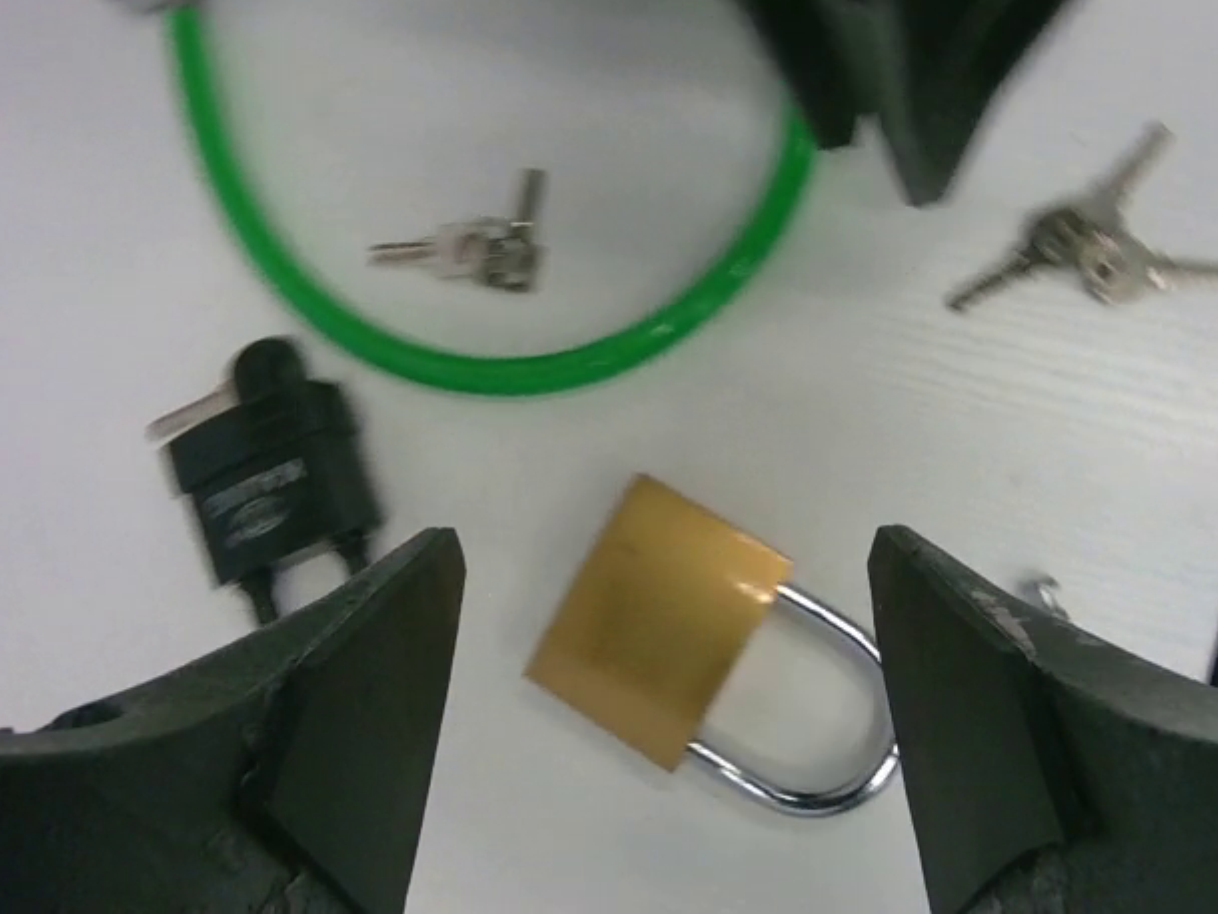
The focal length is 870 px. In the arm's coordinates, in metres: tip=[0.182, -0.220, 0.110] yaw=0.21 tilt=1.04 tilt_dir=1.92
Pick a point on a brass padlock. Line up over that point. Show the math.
Brass padlock: pixel (680, 584)
Spot straight below the gripper: (746, 550)
Error right in the image ≈ -0.018 m
Error up in the image ≈ -0.009 m
Image right, in the arm's axes = (cos(yaw), sin(yaw)) = (cos(0.21), sin(0.21)) = (0.978, 0.208)
Image up, in the arm's axes = (-sin(yaw), cos(yaw)) = (-0.208, 0.978)
Move = error right × image right + error up × image up = -0.018 × (0.978, 0.208) + (-0.009) × (-0.208, 0.978) = (-0.016, -0.013) m
Goal = tip + move = (0.182, -0.220) + (-0.016, -0.013) = (0.166, -0.233) m
Length of the move = √((-0.016)² + (-0.013)²) = 0.021 m
Already lined up (within 0.02 m)? 0.021 ≥ 0.02, so no
